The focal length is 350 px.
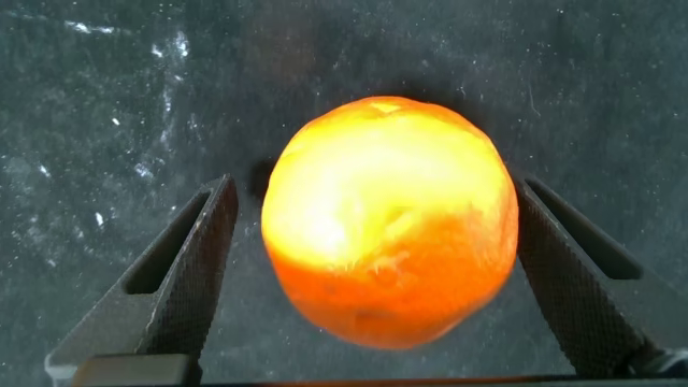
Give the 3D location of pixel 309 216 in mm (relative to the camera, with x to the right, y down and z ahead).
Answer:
(-6, 5, 76)

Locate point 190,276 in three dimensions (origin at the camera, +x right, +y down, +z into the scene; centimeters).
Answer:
(-3.6, 2.1, 8.5)

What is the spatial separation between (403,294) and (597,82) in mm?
113

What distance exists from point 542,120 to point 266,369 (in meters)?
0.158

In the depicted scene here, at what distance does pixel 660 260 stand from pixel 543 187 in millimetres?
90

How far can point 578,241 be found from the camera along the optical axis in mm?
87

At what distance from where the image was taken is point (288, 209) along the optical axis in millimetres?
80

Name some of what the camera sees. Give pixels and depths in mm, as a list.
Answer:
- orange (389, 219): 70 mm

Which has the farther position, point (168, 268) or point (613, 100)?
point (613, 100)

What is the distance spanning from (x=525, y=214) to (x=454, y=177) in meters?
0.043

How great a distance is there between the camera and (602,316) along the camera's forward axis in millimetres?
72

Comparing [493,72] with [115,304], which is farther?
[493,72]

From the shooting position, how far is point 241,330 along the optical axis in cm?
15.6

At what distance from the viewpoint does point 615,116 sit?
127mm

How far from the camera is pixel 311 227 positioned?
2.96 inches

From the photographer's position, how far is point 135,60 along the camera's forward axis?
0.403ft

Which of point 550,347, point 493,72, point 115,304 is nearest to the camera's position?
point 115,304

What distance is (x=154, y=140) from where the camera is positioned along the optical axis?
13.1cm
